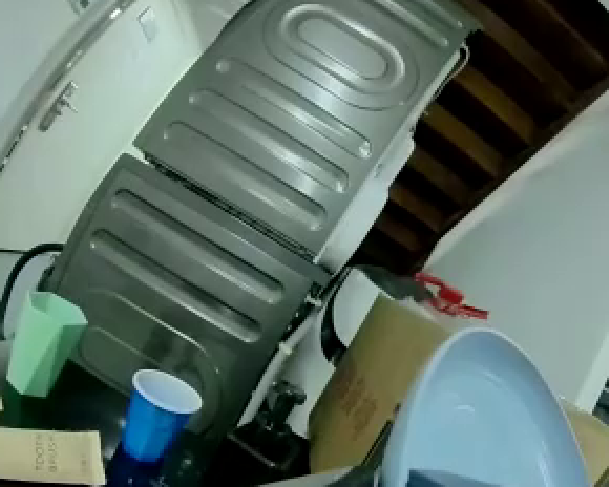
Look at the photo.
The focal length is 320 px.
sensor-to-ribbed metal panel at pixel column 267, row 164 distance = 675 mm
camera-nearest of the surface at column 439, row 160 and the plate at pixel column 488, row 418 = The plate at pixel column 488, row 418
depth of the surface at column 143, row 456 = 269 mm
